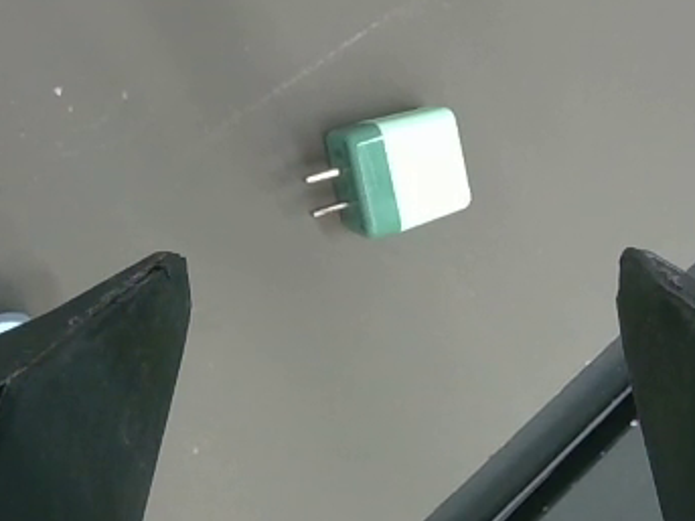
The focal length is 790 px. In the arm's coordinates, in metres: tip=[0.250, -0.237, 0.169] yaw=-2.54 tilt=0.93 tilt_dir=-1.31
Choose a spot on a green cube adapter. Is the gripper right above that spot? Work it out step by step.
Green cube adapter: pixel (396, 169)
Spot straight below the gripper: (233, 217)
Offset right in the image ≈ 0.054 m
Offset up in the image ≈ 0.017 m
Image right, in the arm's axes = (cos(yaw), sin(yaw)) = (cos(-2.54), sin(-2.54)) = (-0.824, -0.566)
Image up, in the arm's axes = (-sin(yaw), cos(yaw)) = (0.566, -0.824)
Move = offset right × image right + offset up × image up = 0.054 × (-0.824, -0.566) + 0.017 × (0.566, -0.824) = (-0.035, -0.045) m
Target = tip + move = (0.250, -0.237) + (-0.035, -0.045) = (0.215, -0.282) m
Distance to move = √((-0.035)² + (-0.045)²) = 0.057 m
Lined up (within 0.02 m)? 0.057 ≥ 0.02, so no
